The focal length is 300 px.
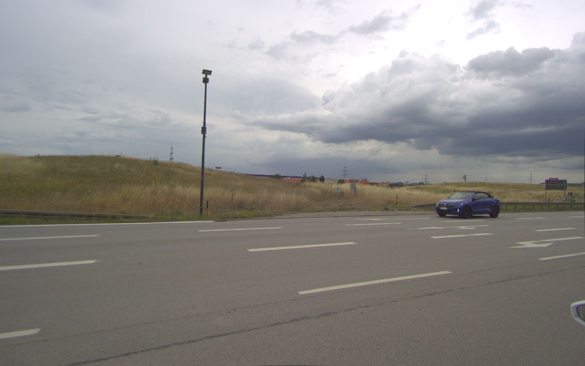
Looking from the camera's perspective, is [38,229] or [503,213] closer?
[38,229]

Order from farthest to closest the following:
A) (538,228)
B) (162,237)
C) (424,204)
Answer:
(424,204) > (538,228) > (162,237)

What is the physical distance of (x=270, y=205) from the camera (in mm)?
18890

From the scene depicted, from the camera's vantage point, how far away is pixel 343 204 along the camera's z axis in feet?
70.6

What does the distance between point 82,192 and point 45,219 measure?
7.12 metres

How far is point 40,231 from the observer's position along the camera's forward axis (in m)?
9.08

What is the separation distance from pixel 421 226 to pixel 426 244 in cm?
395

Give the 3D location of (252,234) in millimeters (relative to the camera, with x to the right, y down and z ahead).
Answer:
(-1296, 1429, 9101)

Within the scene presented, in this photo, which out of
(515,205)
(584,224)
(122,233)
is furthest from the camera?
(515,205)

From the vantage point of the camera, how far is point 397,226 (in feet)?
37.7

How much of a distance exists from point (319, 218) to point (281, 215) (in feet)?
7.14

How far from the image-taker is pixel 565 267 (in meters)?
5.94

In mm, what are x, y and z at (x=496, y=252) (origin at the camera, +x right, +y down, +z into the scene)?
(4816, 1552, 7170)

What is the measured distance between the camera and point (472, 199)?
57.6 ft

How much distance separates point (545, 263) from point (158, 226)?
10982 millimetres

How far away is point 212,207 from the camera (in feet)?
58.3

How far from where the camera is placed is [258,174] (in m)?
45.2

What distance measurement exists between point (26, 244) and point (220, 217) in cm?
745

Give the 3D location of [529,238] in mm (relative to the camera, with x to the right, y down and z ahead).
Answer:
(7254, 1593, 9268)

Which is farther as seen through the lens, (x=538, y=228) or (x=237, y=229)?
(x=538, y=228)

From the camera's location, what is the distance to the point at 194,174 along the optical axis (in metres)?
33.8

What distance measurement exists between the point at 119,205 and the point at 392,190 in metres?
24.4

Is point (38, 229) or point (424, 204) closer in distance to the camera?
point (38, 229)
